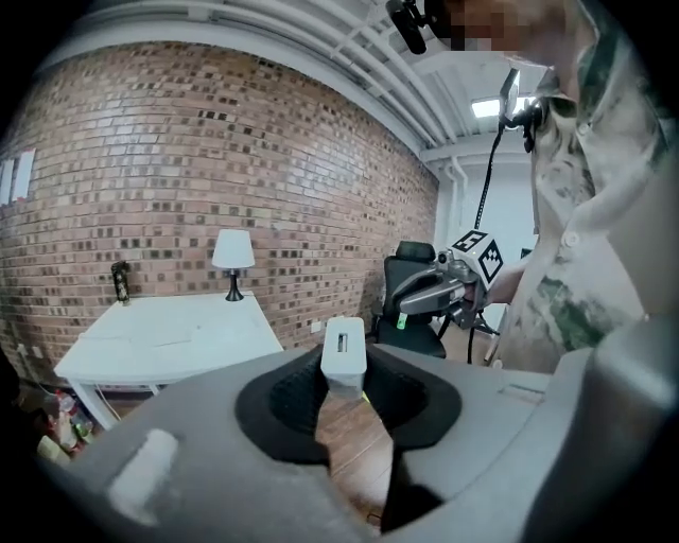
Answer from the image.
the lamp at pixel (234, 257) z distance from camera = 0.64 meters
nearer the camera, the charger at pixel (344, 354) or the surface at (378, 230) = the charger at pixel (344, 354)
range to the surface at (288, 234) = 0.98 meters
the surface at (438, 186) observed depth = 2.51 meters
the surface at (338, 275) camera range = 1.31 meters
